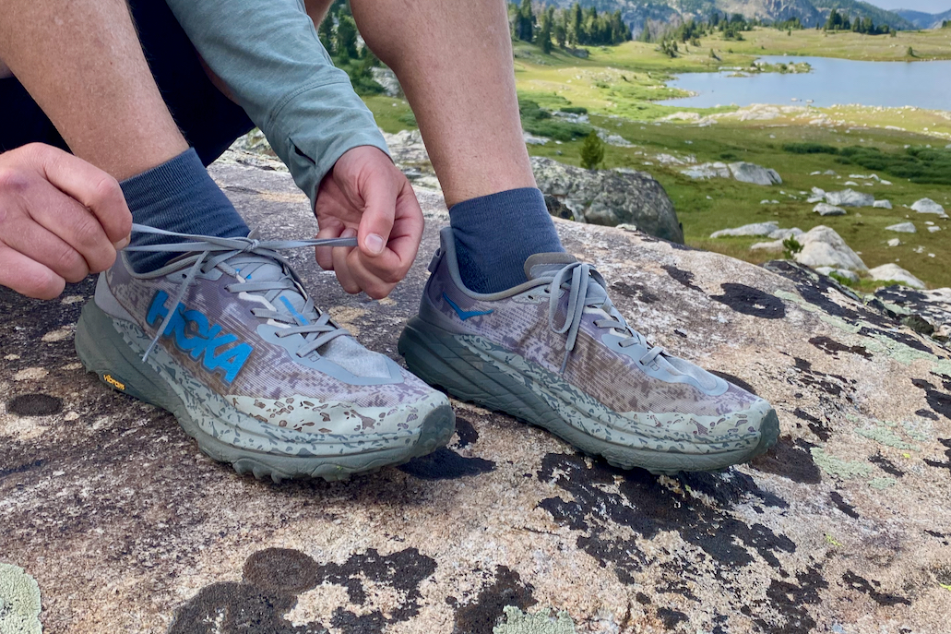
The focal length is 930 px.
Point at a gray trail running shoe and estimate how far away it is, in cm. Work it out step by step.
Pixel: (579, 370)
Edge pixels: (422, 301), (765, 448)
Span in the image = sqrt((765 - 422)^2 + (448 - 301)^2) = 373 px
Actual span: about 27.9 cm
Distance = focal length * actual span / span in the image = 930 * 27.9 / 373 = 69.6 cm
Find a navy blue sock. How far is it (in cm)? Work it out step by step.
Pixel: (178, 205)
Edge pixels: (131, 213), (225, 197)
Span in the image = sqrt((225 - 131)^2 + (213 - 197)^2) = 95 px
Actual span: about 6.5 cm
Distance = focal length * actual span / span in the image = 930 * 6.5 / 95 = 63.6 cm
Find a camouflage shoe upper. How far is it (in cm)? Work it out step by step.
Pixel: (585, 345)
Edge pixels: (430, 268), (759, 414)
Span in the image = sqrt((759 - 430)^2 + (414 - 268)^2) = 360 px
Actual span: about 27.1 cm
Distance = focal length * actual span / span in the image = 930 * 27.1 / 360 = 70.0 cm
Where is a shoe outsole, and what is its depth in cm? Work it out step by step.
Pixel: (535, 410)
Edge pixels: (399, 352), (748, 460)
Span in the image = sqrt((748 - 399)^2 + (460 - 352)^2) = 365 px
Actual span: about 28.2 cm
Distance = focal length * actual span / span in the image = 930 * 28.2 / 365 = 71.9 cm
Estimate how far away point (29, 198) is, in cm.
49.3
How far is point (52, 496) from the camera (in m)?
0.556
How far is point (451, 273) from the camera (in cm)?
74.8
